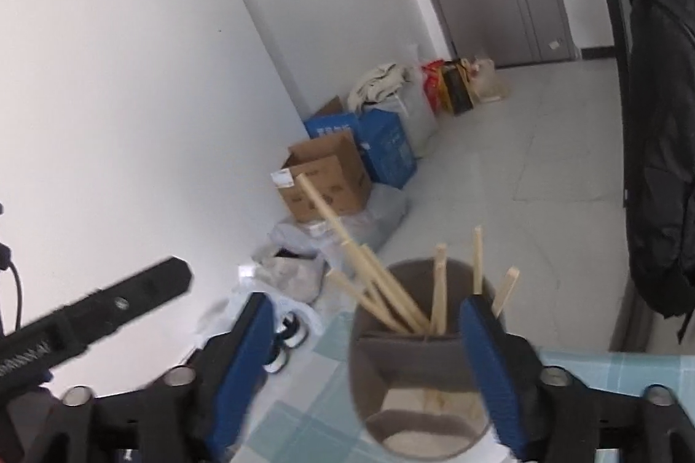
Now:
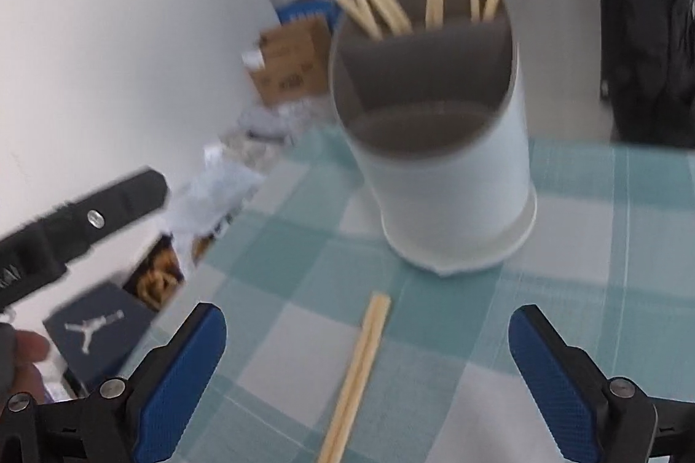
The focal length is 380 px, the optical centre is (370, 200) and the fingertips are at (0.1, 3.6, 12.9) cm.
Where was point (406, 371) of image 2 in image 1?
out of view
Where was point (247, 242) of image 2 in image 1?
[285, 437]
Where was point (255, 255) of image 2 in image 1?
[293, 450]
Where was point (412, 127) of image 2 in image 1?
[417, 421]
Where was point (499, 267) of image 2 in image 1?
out of view
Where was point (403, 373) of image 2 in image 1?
out of view
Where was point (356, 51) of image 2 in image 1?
[373, 343]
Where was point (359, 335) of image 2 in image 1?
out of view
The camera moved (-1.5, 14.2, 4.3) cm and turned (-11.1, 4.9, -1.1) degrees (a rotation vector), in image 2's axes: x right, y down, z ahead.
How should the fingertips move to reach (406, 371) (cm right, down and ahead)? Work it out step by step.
In image 1: out of view, so can't triangulate
Depth by eye ~ 20.7 cm
Right of the camera ~ 2.1 cm
Down from the camera ~ 10.1 cm
From the fingertips = (right, down, depth) - fingertips = (2.1, 10.1, 20.7) - (0.1, 3.6, 12.9) = (2.0, 6.5, 7.8) cm
Would closing now pinch that exact spot? no
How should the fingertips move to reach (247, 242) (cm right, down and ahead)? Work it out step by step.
In image 1: (285, 437)
Lens distortion: too large to triangulate
Depth by eye ~ 33.0 cm
Right of the camera ~ -11.1 cm
Down from the camera ~ 3.8 cm
From the fingertips = (right, down, depth) - fingertips = (-11.1, 3.8, 33.0) - (0.1, 3.6, 12.9) = (-11.2, 0.2, 20.1) cm
Would closing now pinch that exact spot? no
